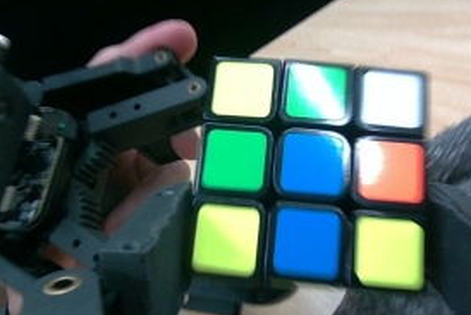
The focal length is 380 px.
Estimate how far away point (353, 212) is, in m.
0.086
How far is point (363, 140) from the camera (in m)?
0.089
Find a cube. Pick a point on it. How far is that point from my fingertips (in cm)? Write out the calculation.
Where the fingertips would meet: at (306, 205), depth ≈ 11.2 cm
Cube: at (310, 185), depth ≈ 8.6 cm
Forward = object depth - fingertip depth = 8.6 - 11.2 = -2.6 cm
Right of the fingertips ≈ -0.1 cm
Down from the fingertips ≈ -0.6 cm
Straight-line distance = sqrt(forward^2 + right^2 + down^2) = sqrt((-2.6)^2 + (-0.1)^2 + (-0.6)^2) = 2.7 cm
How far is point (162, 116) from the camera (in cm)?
14.5
